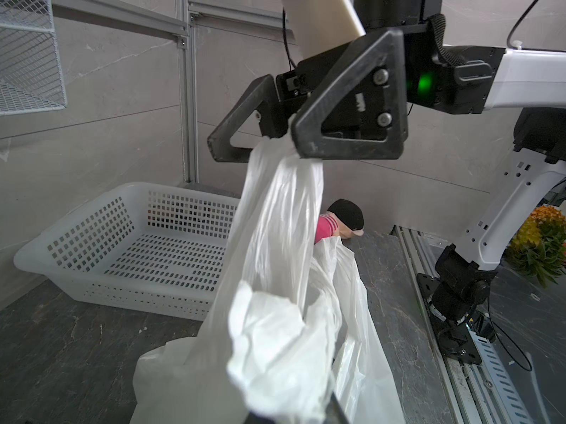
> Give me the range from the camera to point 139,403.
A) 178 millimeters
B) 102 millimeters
A) 178 millimeters
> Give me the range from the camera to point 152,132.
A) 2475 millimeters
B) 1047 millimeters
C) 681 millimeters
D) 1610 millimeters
C) 681 millimeters
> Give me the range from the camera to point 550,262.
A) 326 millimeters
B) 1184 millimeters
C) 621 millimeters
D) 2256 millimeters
C) 621 millimeters
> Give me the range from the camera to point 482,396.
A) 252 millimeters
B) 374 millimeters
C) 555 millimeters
B) 374 millimeters
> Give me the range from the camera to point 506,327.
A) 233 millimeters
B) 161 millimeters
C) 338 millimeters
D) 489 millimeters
D) 489 millimeters
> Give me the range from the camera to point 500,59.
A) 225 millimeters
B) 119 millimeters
A) 225 millimeters
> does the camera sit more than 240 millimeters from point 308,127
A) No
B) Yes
A) No
